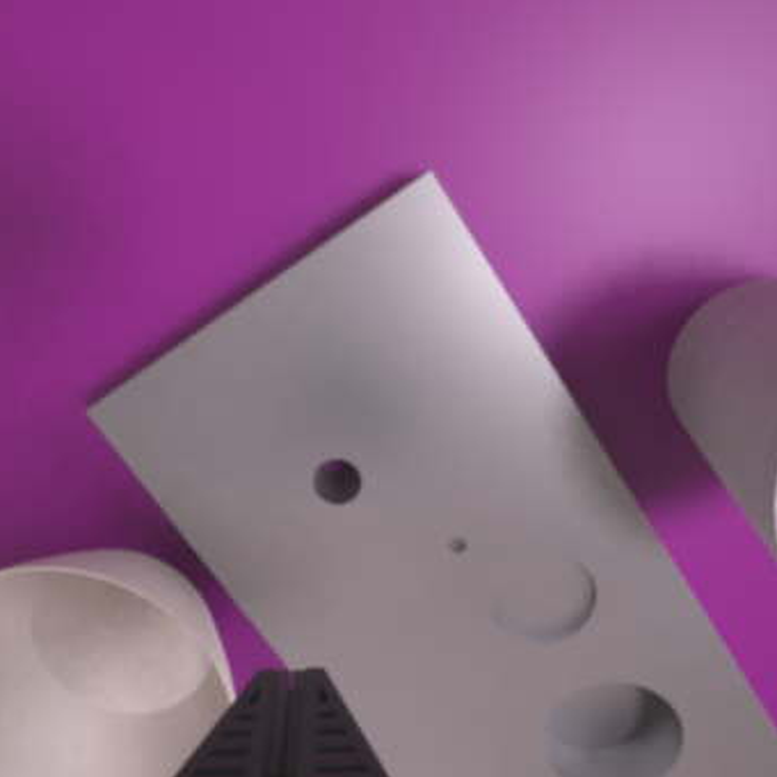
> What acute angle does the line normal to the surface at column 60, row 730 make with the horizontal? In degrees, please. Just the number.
24
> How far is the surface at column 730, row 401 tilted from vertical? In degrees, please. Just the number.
7
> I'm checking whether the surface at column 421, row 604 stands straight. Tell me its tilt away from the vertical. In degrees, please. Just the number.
90
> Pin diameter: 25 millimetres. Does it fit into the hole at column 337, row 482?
no
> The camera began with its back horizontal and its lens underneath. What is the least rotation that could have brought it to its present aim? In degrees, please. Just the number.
15
